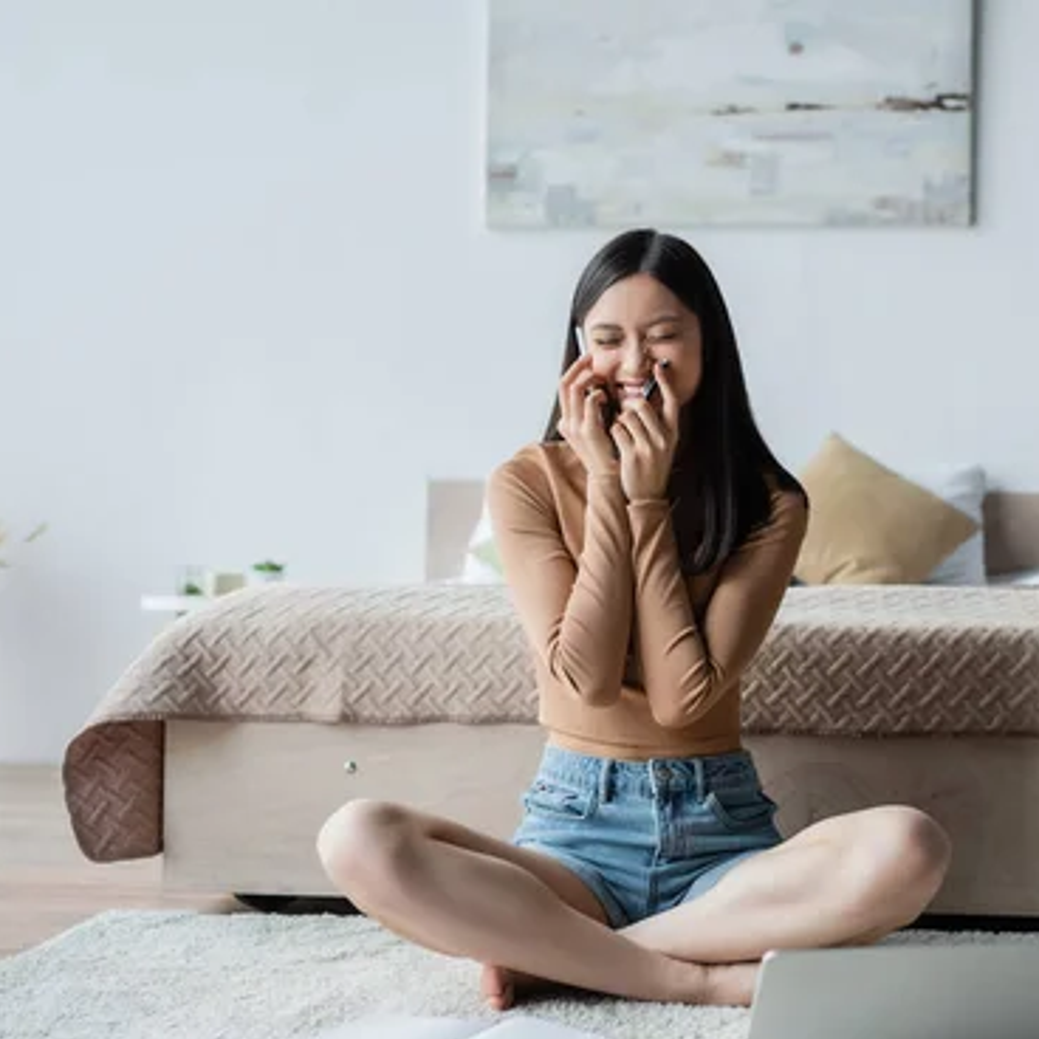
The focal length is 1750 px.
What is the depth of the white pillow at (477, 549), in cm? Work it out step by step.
Opposite edges: (485, 505), (494, 583)
Physical size: about 18.4 cm
Apparent size = sqrt((494 - 485)^2 + (583 - 505)^2) = 79 px
Distance from the camera = focal length * physical size / apparent size = 1750 * 18.4 / 79 = 407.6 cm
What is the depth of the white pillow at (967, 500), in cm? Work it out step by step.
Opposite edges: (952, 468), (960, 585)
Physical size: about 27.9 cm
Apparent size = sqrt((960 - 952)^2 + (585 - 468)^2) = 117 px
Distance from the camera = focal length * physical size / apparent size = 1750 * 27.9 / 117 = 417.3 cm
